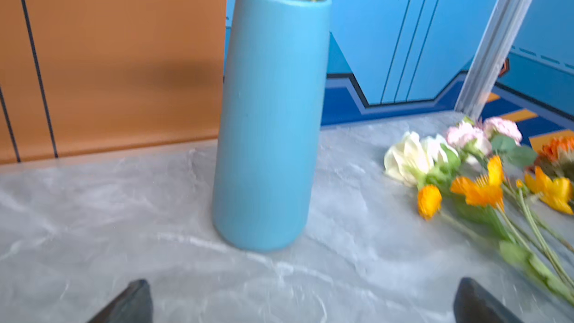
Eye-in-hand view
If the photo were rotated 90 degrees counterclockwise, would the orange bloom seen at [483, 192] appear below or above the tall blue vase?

Above

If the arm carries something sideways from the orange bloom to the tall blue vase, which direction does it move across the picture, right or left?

Left

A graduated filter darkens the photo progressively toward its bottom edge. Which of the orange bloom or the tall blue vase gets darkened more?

The orange bloom

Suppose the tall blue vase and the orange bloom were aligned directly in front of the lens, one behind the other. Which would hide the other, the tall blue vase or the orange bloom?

The tall blue vase

